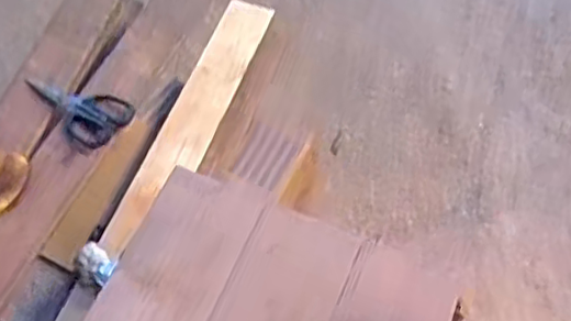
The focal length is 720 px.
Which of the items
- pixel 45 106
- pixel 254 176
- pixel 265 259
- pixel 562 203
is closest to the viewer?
pixel 265 259

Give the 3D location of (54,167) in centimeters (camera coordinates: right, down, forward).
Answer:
(-29.8, 0.9, 94.1)

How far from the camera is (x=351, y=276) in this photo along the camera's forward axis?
33.94 inches

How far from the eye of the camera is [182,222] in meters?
0.835

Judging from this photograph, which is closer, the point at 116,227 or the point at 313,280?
the point at 313,280

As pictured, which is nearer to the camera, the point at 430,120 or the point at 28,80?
the point at 28,80

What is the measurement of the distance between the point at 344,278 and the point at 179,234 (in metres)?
0.200

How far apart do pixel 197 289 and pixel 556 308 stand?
0.982m

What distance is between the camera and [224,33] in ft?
4.056

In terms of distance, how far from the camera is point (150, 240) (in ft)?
2.713

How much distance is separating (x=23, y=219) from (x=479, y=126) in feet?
3.596

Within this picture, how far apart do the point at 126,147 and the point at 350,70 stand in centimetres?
84.6

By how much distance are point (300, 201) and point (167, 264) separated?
0.763 meters

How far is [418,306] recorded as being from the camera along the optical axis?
149.7 cm

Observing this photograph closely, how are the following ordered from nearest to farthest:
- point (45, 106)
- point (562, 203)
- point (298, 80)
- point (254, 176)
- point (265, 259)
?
point (265, 259) → point (45, 106) → point (254, 176) → point (562, 203) → point (298, 80)

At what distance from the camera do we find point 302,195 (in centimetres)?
157.1

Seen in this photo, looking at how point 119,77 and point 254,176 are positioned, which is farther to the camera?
point 254,176

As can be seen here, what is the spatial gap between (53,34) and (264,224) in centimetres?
46.5

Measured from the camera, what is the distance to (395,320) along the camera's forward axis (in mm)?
1481

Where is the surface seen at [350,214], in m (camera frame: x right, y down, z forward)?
(0.140, 0.116, 1.543)

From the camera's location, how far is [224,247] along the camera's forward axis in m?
0.825

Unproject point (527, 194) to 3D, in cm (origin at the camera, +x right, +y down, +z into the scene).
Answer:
(54.1, 7.5, 160.4)

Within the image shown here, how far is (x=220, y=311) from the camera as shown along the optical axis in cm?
78.9
